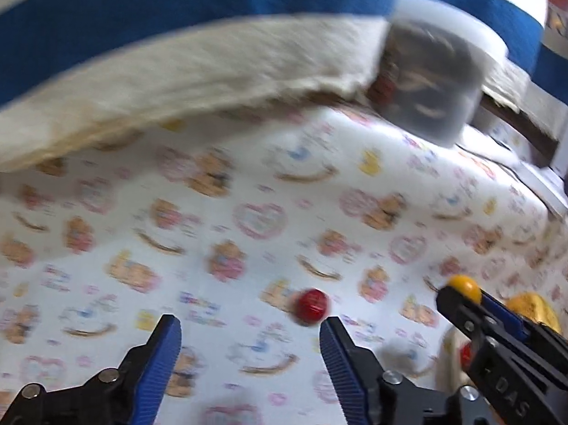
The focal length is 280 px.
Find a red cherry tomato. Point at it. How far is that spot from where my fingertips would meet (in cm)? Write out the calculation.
Where the fingertips would meet: pixel (247, 320), depth ≈ 13.1 cm
Red cherry tomato: pixel (312, 306), depth ≈ 20.5 cm
Forward = object depth − fingertip depth = 20.5 − 13.1 = 7.4 cm
Right of the fingertips ≈ 4.9 cm
Down from the fingertips ≈ 1.0 cm
Total distance = √(forward² + right² + down²) = √(7.4² + 4.9² + 1.0²) = 8.9 cm
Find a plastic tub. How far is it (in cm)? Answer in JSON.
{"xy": [439, 55], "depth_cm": 12.7}
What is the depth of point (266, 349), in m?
0.19
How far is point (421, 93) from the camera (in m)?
0.15
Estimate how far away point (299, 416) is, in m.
0.15
